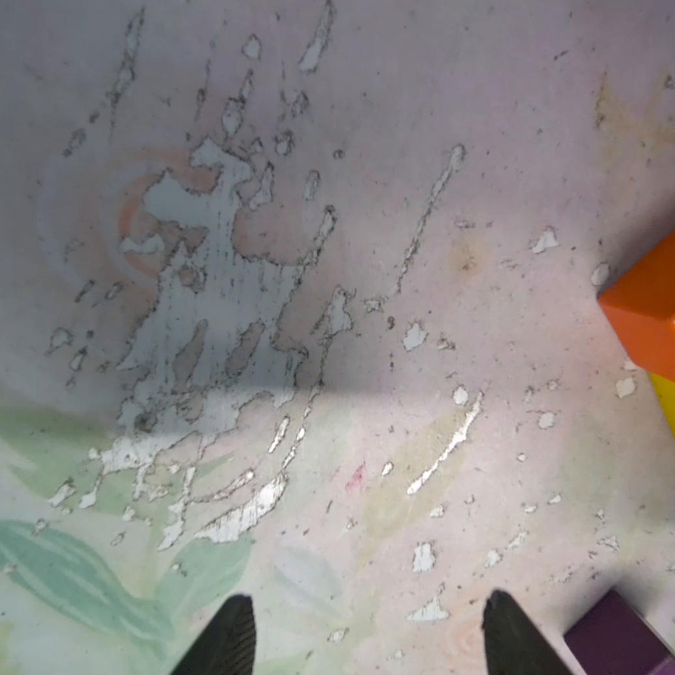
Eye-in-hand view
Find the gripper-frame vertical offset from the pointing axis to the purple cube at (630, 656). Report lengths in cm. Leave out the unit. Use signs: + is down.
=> 8.0
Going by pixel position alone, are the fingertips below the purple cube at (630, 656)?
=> no
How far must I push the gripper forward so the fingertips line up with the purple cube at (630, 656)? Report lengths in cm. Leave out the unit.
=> 3.1
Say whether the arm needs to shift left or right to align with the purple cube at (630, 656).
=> right
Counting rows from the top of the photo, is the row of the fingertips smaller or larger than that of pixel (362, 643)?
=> smaller
